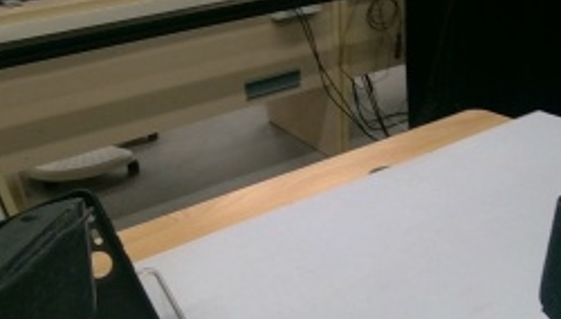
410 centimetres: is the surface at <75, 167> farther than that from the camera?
No.
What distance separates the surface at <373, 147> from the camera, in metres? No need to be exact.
Maybe 0.68 metres.
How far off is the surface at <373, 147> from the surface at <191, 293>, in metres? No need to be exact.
approx 0.36 metres
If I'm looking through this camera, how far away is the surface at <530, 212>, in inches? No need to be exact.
About 19 inches from the camera.
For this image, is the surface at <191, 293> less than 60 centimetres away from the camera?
Yes.
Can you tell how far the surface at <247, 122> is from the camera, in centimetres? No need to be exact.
I'd estimate 243 centimetres.
